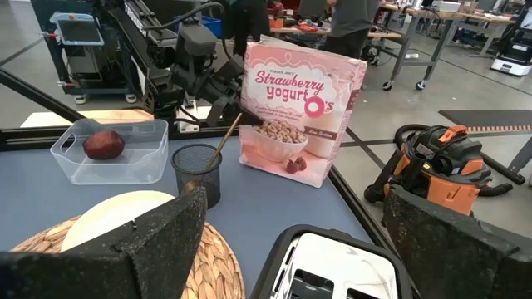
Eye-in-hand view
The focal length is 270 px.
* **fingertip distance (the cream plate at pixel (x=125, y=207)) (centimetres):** 44.4
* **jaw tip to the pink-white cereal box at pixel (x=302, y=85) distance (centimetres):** 39.3
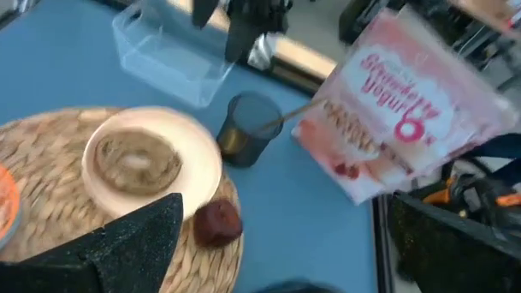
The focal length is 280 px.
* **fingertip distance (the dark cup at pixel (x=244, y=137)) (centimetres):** 29.5
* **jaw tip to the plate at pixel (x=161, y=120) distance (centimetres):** 36.7
